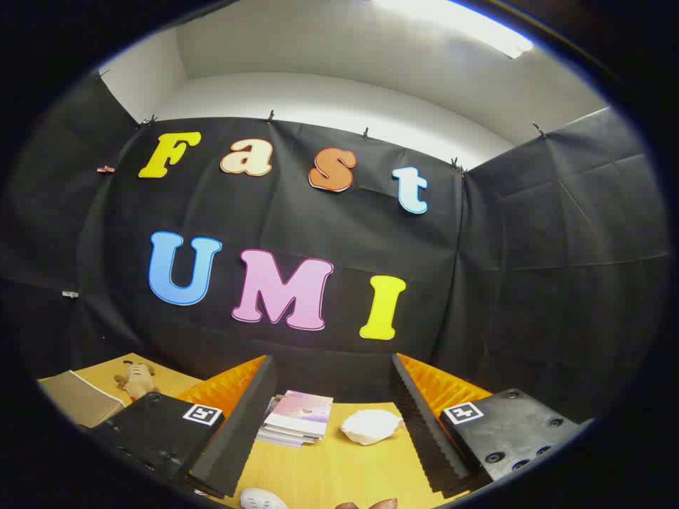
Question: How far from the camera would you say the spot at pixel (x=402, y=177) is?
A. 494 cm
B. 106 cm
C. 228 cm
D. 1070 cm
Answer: B.

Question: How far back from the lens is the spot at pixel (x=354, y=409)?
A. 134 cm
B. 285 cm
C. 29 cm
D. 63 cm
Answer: D.

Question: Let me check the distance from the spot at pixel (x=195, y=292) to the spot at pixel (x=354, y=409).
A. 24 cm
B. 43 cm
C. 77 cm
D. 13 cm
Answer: C.

